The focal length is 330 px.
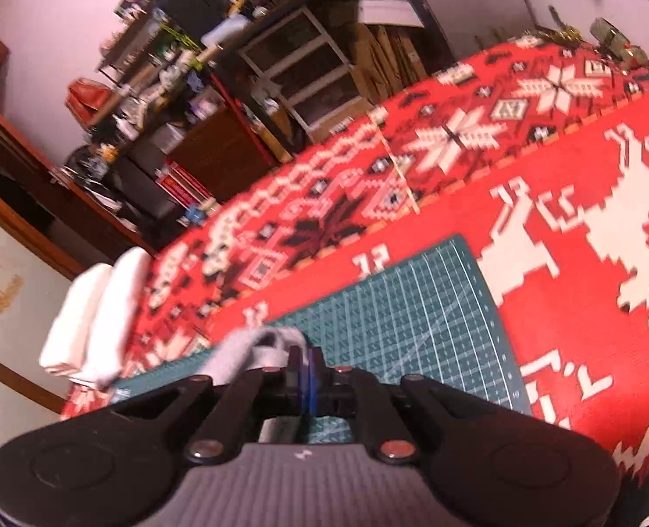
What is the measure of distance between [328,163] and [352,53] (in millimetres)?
1494

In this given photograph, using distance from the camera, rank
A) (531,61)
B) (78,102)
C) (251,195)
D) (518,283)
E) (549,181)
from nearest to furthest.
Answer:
(518,283), (549,181), (531,61), (251,195), (78,102)

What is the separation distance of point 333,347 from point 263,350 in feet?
0.161

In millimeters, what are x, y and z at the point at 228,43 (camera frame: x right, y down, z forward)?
(-415, -1002, 1180)

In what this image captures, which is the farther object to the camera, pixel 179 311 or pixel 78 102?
pixel 78 102

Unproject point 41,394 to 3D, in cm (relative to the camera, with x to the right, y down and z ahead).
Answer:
(-136.1, 62.8, 102.8)

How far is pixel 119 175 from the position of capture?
2.102m

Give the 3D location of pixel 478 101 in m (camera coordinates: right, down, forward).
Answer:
(0.157, -0.164, 0.274)

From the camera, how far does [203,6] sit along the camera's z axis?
110.4 centimetres

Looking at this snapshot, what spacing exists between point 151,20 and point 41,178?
1.663 metres

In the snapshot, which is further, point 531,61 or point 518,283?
point 531,61

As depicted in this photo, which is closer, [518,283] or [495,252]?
[518,283]

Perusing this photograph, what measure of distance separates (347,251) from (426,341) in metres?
0.110

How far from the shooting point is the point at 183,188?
199.5 cm

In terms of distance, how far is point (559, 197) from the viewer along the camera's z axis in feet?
0.547

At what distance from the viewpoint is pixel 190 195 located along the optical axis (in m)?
2.028

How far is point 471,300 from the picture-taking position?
16.9cm

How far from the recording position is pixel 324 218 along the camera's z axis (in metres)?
0.307

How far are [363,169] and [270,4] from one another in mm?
1411

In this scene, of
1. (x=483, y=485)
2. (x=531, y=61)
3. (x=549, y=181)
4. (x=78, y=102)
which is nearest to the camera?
(x=483, y=485)

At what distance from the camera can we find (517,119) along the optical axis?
8.93 inches

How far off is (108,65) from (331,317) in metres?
2.346

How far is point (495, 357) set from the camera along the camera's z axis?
5.57 inches
